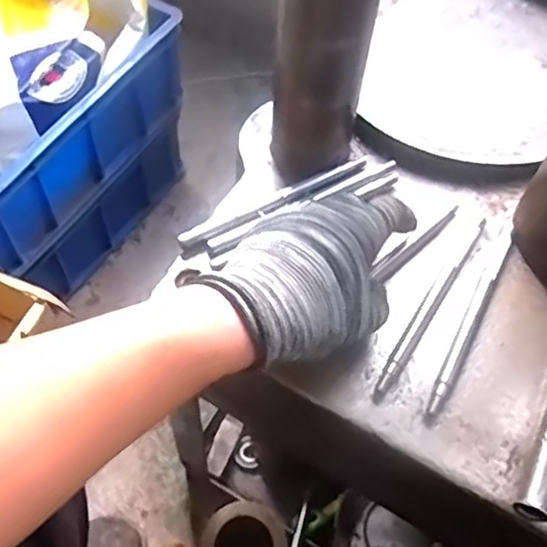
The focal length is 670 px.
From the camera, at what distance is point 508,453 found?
1.419 feet

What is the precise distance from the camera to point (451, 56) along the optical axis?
0.588 metres

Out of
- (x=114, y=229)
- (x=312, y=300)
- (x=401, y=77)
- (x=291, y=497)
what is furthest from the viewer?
(x=114, y=229)

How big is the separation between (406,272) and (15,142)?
1.820 feet

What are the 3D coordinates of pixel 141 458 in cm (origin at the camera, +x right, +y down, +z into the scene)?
(-16.7, 23.5, 85.5)

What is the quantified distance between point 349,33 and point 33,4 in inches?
24.36

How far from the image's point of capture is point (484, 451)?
43.4 cm

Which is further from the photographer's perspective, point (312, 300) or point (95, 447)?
point (312, 300)

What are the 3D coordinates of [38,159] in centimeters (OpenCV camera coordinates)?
(-26.4, -12.8, 74.6)

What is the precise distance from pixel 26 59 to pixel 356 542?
701mm

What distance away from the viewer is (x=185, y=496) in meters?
0.832

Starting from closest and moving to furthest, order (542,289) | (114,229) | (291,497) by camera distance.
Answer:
(542,289)
(291,497)
(114,229)

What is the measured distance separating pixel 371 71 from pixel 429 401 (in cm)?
28.1

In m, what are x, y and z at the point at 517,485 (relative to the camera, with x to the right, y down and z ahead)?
(0.148, 0.129, 0.418)

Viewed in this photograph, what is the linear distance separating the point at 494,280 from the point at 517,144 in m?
0.126

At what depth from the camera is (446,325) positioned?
0.470 m

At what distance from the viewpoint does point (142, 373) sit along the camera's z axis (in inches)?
13.53

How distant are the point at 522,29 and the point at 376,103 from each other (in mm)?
172

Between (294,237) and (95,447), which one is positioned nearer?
(95,447)

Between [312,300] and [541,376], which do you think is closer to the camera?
[312,300]

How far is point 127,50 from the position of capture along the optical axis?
2.725 feet

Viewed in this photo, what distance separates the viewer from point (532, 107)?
560mm

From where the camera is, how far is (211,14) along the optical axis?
4.258 feet
